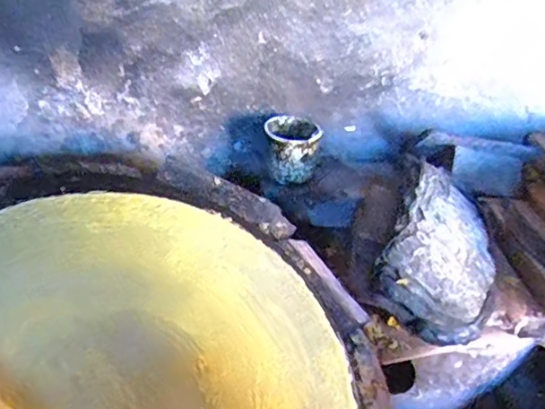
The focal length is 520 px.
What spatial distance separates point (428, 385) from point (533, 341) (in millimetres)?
167

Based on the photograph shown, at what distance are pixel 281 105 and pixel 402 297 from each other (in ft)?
1.346

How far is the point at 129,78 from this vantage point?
85.1 cm

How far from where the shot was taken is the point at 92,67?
84.2 centimetres

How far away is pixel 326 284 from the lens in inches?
25.65

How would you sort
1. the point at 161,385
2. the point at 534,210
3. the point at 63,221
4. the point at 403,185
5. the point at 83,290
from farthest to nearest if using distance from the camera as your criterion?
the point at 534,210 → the point at 403,185 → the point at 63,221 → the point at 83,290 → the point at 161,385

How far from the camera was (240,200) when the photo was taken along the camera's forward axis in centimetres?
72.8

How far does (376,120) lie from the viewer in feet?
2.952

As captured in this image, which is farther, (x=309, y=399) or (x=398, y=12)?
(x=398, y=12)

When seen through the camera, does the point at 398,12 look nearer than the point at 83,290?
No

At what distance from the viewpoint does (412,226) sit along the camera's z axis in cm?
62.8

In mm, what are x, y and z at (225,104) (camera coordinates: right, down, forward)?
(-81, -172, 887)

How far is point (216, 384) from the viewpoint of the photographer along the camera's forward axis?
1.610 feet

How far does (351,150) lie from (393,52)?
184 millimetres

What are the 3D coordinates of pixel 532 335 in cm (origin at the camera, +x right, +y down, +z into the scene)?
(34.4, 17.3, 68.3)

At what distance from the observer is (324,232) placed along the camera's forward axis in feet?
2.842

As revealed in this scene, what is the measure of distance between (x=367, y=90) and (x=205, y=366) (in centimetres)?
55.4

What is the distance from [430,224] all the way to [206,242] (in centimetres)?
27.4

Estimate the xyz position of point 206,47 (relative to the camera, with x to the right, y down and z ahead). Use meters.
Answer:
(-0.105, -0.252, 0.824)

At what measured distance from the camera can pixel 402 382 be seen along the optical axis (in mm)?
787

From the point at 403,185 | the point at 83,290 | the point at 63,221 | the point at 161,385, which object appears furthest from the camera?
the point at 403,185

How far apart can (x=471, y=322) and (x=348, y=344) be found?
0.157 m

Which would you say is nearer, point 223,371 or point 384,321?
point 223,371
